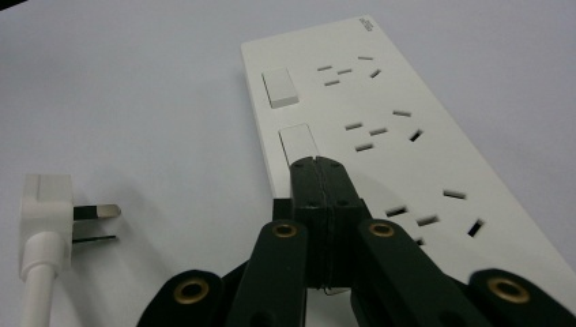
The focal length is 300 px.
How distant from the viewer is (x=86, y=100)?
20.3 cm

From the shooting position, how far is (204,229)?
0.14 metres

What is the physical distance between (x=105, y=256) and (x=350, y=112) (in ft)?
0.43

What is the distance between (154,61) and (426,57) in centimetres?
19.3

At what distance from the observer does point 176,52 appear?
0.23 m

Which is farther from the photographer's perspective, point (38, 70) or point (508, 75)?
point (38, 70)

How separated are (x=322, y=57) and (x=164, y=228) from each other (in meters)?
0.12

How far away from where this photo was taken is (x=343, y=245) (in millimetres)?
76

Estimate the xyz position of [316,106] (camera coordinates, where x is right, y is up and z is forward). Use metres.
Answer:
(0.014, 0.027, 0.142)

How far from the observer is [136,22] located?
10.20 inches

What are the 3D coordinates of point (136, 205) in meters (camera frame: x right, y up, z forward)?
(-0.077, -0.021, 0.149)

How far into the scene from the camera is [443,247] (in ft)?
0.32

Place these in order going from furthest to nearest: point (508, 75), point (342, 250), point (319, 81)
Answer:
point (508, 75) → point (319, 81) → point (342, 250)

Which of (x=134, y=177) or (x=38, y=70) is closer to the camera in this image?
(x=134, y=177)

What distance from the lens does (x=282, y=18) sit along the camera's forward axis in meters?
0.24

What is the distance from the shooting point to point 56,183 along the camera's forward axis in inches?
4.87

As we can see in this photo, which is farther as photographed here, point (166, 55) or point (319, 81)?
point (166, 55)

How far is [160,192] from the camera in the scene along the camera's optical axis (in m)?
0.15

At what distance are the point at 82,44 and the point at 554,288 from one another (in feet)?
1.08

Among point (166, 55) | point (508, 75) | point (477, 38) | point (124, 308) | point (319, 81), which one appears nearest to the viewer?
point (124, 308)

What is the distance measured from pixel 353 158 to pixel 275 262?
0.07 metres

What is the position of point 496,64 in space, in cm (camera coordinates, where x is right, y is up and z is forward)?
(12.9, 6.1, 18.2)
